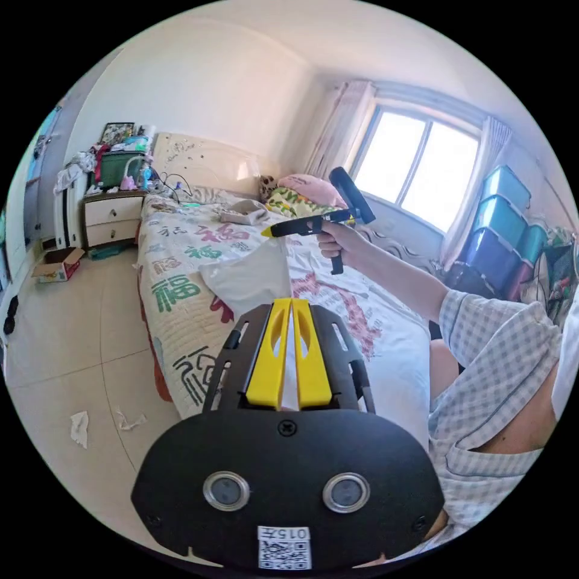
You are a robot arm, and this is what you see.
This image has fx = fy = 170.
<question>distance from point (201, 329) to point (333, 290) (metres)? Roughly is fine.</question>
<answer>approximately 0.40 m</answer>
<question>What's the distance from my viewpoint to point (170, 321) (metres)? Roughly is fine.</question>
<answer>approximately 0.25 m</answer>
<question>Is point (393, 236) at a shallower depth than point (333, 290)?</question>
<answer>no</answer>
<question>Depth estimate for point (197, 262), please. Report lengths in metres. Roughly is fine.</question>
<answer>approximately 0.42 m</answer>
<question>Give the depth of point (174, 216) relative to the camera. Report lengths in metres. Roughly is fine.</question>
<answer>approximately 0.67 m</answer>
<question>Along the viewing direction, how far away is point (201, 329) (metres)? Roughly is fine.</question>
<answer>approximately 0.25 m</answer>
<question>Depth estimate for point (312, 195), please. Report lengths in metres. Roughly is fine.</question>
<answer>approximately 1.67 m</answer>
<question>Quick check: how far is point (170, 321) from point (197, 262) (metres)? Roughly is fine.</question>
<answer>approximately 0.22 m</answer>
